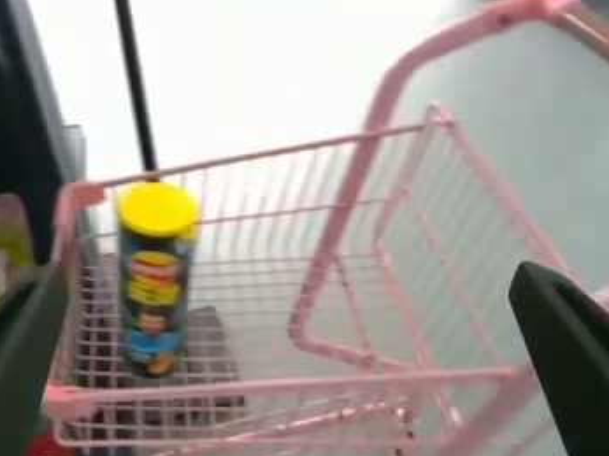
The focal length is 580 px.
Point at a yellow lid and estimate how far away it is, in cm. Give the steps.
Position in the image: (157, 204)
Edges: (118, 209), (197, 209)
Size in pixels = 197 - 118 = 79 px
True size ≈ 6.6 cm
Depth = focal length × true size / size in pixels = 580 × 6.6 / 79 = 48.5 cm
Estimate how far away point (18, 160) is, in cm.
71.5
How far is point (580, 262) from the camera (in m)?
1.68
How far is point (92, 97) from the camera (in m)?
2.12
